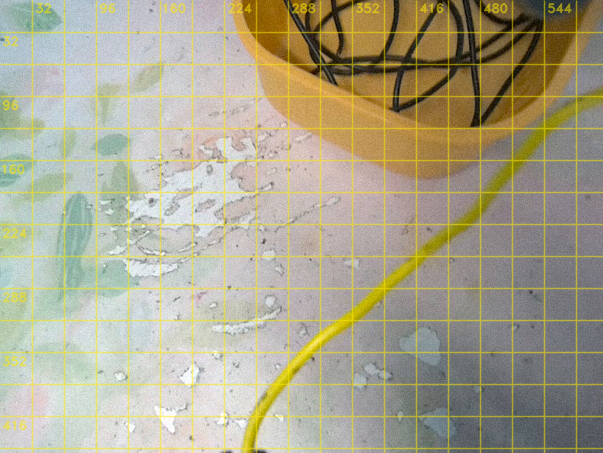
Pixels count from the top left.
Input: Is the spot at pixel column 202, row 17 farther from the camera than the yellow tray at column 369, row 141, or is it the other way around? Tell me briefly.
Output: The spot at pixel column 202, row 17 is more distant.
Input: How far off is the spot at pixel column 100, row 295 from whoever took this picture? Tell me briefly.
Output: I'd say 22.9 centimeters.
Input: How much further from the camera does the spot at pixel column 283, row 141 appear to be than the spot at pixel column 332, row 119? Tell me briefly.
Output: by 4.1 centimeters
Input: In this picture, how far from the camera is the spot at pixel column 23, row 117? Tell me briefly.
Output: It's 26.8 centimeters away.
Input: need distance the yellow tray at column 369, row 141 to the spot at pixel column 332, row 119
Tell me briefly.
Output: It comes to 2.2 centimeters.
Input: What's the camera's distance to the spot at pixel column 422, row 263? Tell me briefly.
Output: I'd say 23.8 centimeters.
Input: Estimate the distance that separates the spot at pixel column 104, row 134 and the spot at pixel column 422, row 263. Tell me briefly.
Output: Looks like 21.8 centimeters.
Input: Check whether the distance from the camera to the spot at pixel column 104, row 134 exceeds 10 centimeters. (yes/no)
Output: yes
